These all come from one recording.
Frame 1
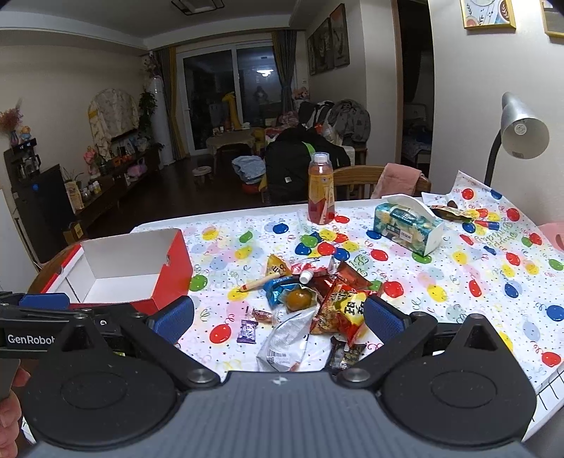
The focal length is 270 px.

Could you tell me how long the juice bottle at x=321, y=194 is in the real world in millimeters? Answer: 189 millimetres.
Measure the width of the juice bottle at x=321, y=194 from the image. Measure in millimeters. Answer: 67 millimetres.
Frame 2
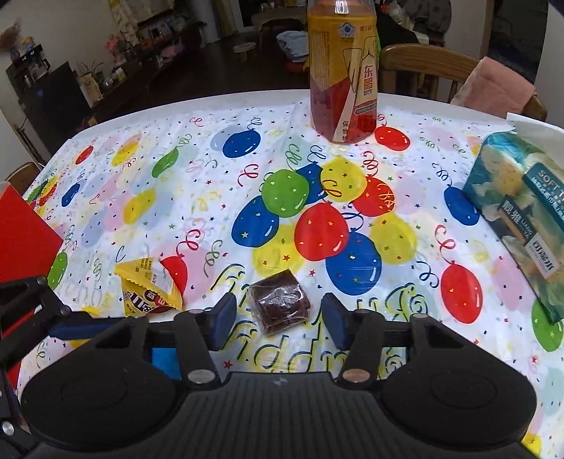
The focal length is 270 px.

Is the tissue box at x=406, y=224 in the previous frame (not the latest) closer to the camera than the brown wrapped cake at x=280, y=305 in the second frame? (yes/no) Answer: No.
